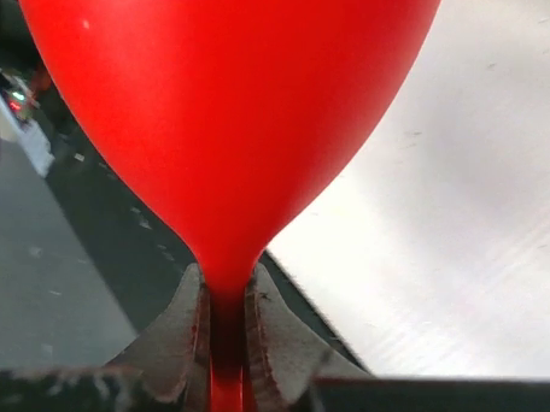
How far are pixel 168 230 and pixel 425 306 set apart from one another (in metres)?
0.197

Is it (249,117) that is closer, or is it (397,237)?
(249,117)

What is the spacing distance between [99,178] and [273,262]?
183mm

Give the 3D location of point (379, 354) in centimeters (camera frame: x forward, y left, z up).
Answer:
(31.3, -6.1, -8.9)

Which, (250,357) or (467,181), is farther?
(467,181)

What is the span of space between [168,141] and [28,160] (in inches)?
18.29

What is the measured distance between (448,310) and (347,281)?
60 millimetres

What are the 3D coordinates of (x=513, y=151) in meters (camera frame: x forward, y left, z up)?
(0.291, -0.128, 0.030)

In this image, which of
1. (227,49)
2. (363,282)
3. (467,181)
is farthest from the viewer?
(363,282)

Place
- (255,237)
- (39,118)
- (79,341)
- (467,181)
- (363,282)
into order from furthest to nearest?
1. (39,118)
2. (79,341)
3. (363,282)
4. (467,181)
5. (255,237)

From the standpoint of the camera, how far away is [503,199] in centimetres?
29.1

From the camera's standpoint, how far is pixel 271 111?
0.267 feet

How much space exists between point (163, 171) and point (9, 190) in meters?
0.481

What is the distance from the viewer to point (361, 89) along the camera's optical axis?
8.7cm

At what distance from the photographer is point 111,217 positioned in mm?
430

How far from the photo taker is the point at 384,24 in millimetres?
81

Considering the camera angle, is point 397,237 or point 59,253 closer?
point 397,237

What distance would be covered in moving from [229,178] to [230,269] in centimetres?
2.7

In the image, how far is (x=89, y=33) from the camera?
2.94 inches

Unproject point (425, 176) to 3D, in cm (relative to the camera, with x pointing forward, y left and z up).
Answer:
(31.1, -8.7, 1.7)

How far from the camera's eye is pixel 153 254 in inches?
15.91

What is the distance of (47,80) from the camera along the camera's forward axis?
47.5cm

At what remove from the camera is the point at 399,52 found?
0.088 metres
